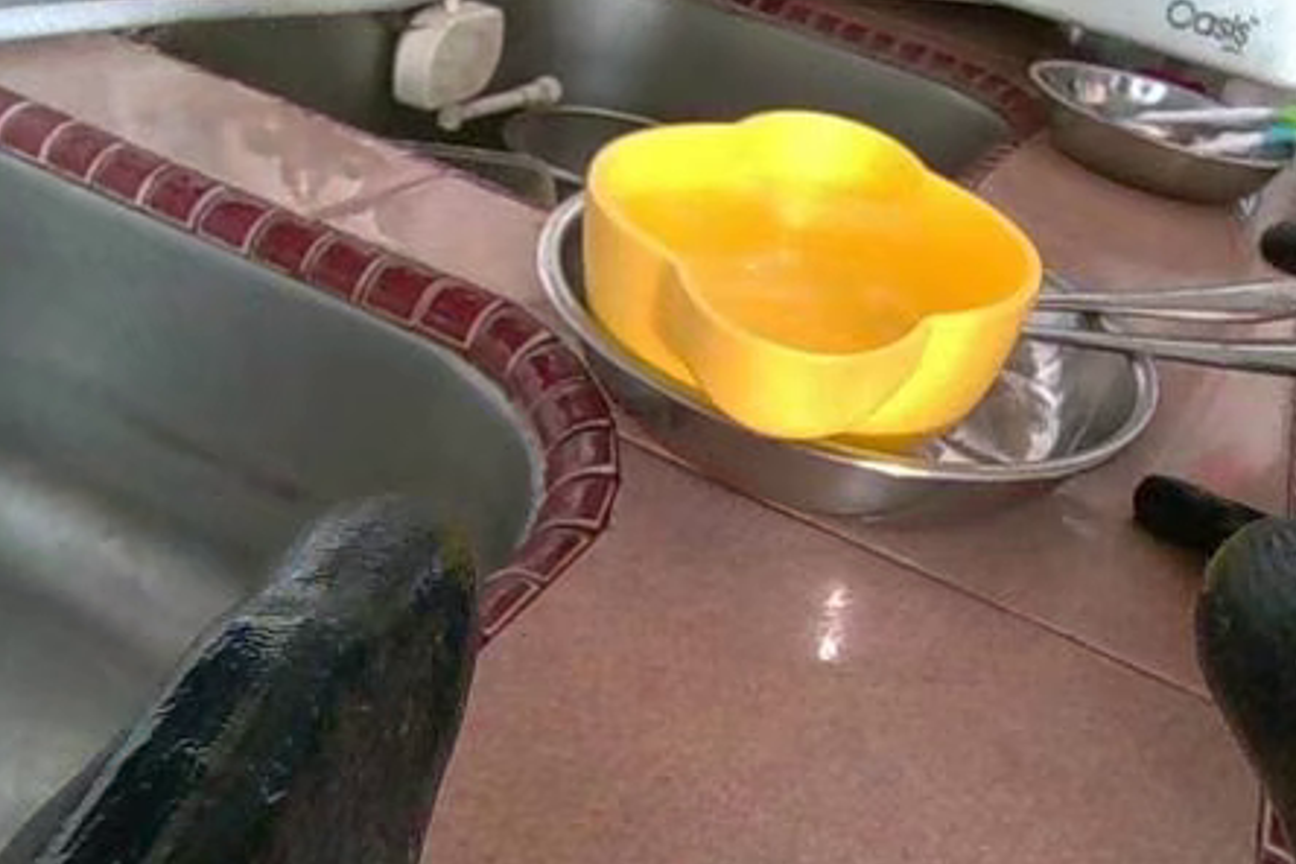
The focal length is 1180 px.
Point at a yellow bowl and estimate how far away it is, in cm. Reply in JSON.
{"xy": [780, 261], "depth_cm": 32.5}
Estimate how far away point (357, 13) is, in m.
0.578
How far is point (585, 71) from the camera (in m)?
0.755
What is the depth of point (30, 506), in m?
0.408
